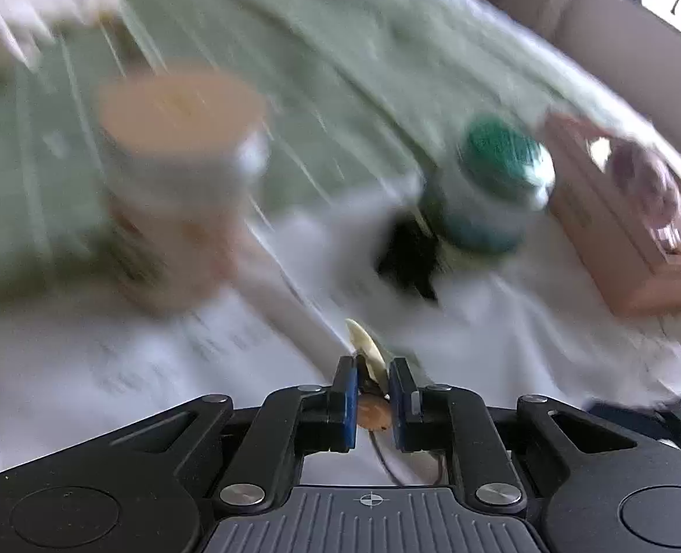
Depth to the surface at column 651, row 46, please. Give it in cm. 118
Give me the depth of the surface at column 629, row 65. Give it in cm. 128
Need depth of the surface at column 301, row 145 from the camera. Give it in cm. 32
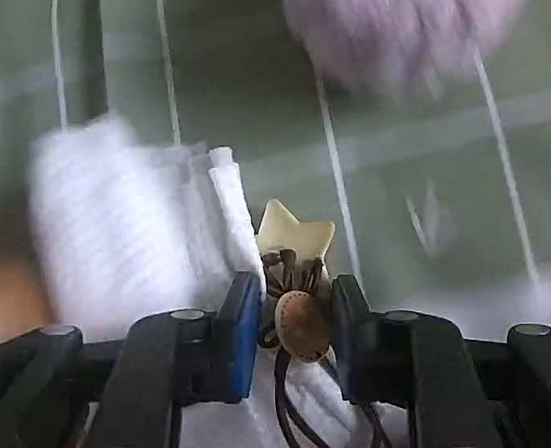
Depth to the surface at column 350, row 307, please. Give it in cm. 11
Give me the depth of the surface at column 165, row 350. Give it in cm. 9
Need depth of the surface at column 507, row 364 from the camera. Give it in cm. 9
